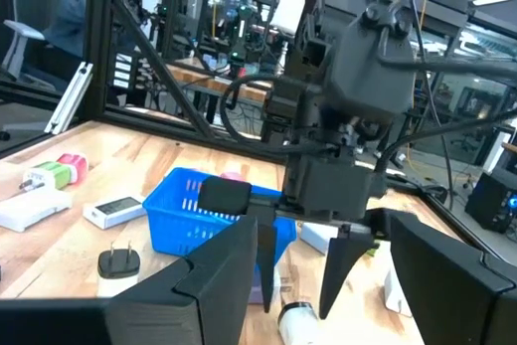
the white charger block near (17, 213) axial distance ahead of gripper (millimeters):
176
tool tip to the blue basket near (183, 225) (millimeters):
238
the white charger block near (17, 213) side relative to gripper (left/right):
left
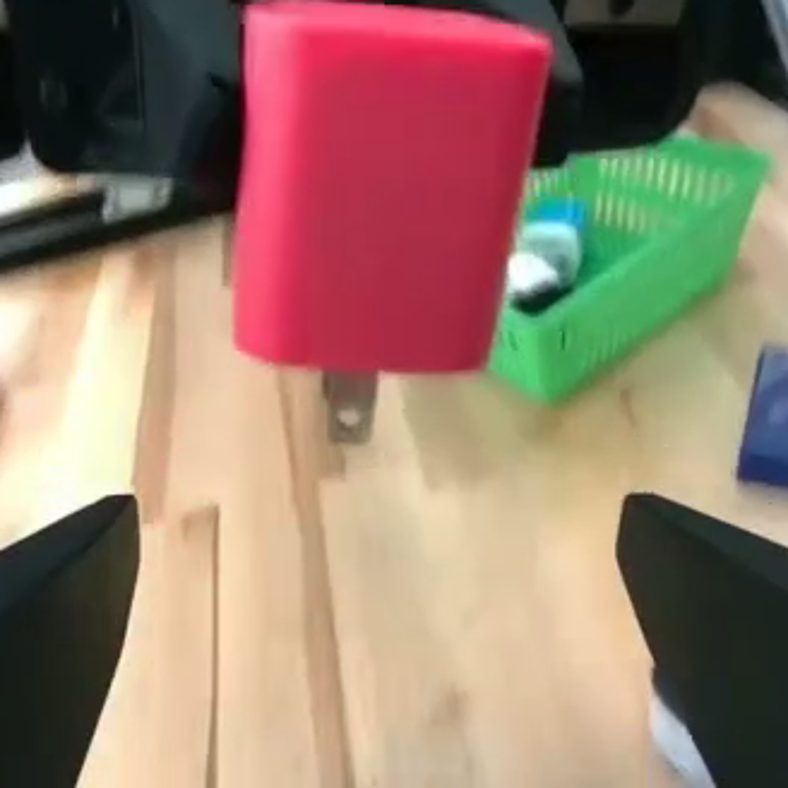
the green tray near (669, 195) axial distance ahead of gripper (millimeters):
298
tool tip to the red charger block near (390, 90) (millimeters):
58
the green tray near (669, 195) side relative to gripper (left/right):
right
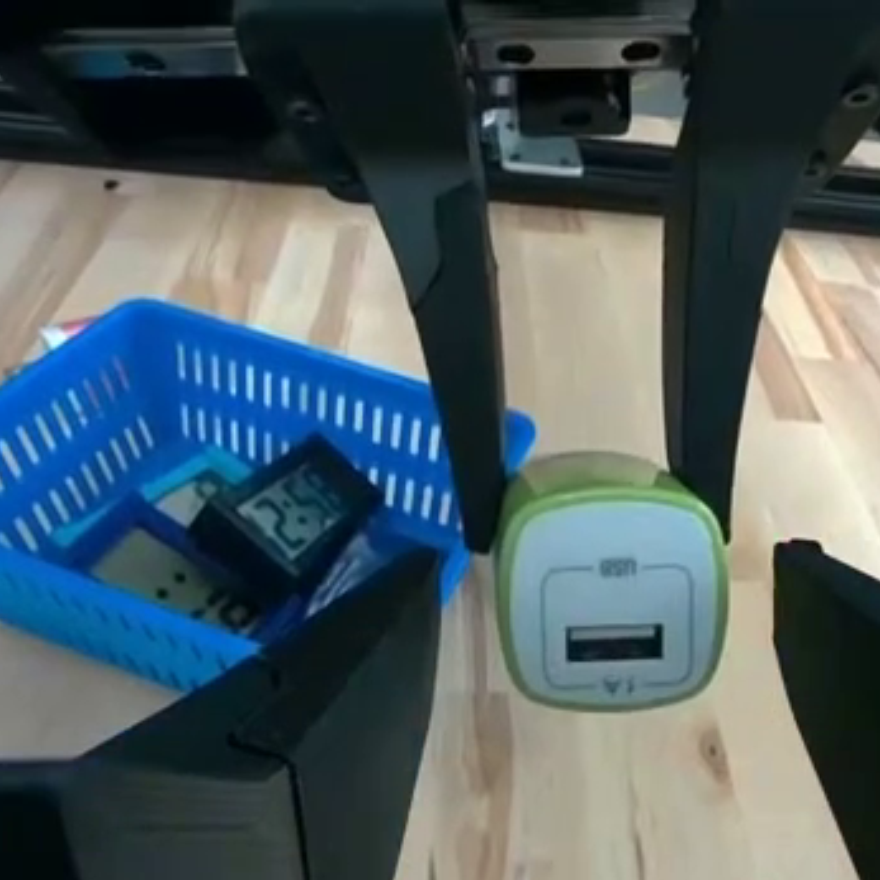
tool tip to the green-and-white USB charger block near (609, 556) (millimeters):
9
